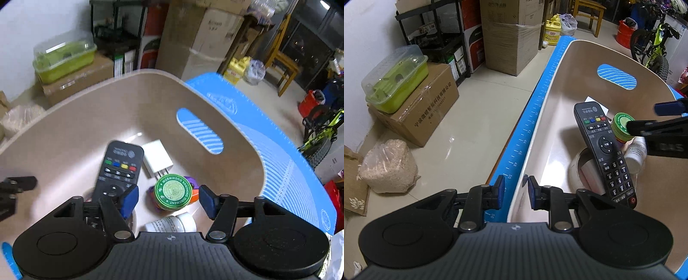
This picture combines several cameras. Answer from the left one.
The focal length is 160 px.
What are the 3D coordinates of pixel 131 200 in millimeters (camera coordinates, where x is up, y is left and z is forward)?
(-35, 29, 111)

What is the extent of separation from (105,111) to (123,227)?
0.17m

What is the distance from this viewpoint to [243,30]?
0.76 m

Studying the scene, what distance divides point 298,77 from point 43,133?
3369 millimetres

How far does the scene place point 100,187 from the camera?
0.566 ft

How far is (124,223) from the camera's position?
0.07m

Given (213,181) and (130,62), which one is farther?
(130,62)

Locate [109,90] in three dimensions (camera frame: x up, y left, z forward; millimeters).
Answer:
(73, 72, 171)

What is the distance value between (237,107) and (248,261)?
1.328 ft

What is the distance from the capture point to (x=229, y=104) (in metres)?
0.38

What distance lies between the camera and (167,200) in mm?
189

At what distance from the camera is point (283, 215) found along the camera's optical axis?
6.1 cm

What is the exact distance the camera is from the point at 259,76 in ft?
4.29

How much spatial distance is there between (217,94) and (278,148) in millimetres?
218

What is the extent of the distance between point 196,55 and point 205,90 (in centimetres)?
51.0

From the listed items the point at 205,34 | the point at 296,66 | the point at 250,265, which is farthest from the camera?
the point at 296,66

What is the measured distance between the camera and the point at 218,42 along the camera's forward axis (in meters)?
0.75

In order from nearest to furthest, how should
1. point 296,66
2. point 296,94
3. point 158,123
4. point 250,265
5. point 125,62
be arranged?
1. point 250,265
2. point 158,123
3. point 125,62
4. point 296,66
5. point 296,94

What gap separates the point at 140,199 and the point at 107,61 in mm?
813

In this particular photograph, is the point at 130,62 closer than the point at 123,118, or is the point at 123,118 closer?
the point at 123,118

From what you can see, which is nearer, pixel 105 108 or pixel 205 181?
pixel 105 108

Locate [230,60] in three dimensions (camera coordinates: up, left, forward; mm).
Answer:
(721, -463, 1062)

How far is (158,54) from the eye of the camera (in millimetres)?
885
